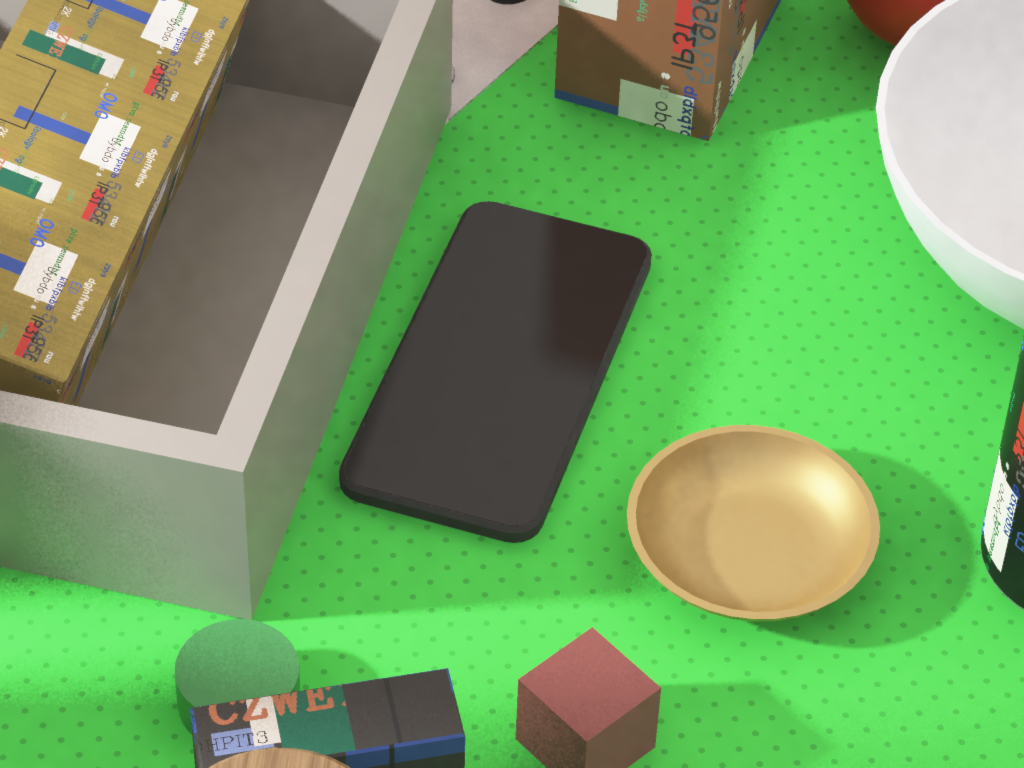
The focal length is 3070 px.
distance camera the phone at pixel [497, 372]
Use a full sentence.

Relative to the camera, the phone at pixel [497, 372] sits at a depth of 1085 millimetres.

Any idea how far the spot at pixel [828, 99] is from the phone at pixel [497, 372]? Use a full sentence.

The spot at pixel [828, 99] and the phone at pixel [497, 372] are 202 millimetres apart.

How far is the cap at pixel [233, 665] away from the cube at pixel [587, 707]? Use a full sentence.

The cube at pixel [587, 707] lies at a distance from the cap at pixel [233, 665] of about 116 millimetres.

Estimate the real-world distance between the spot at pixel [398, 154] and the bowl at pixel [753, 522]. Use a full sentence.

The actual distance between the spot at pixel [398, 154] and the bowl at pixel [753, 522] is close to 188 millimetres.

